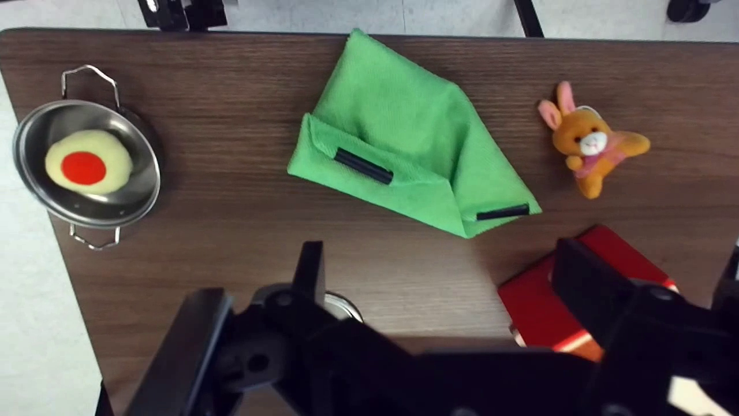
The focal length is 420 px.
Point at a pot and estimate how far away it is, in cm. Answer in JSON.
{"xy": [86, 162], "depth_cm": 32.2}
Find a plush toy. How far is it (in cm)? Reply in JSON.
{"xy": [594, 144], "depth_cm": 30.1}
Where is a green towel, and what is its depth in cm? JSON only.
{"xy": [403, 132], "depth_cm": 32.8}
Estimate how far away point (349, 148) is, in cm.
31.9
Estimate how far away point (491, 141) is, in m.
0.324
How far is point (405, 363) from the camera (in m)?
0.083
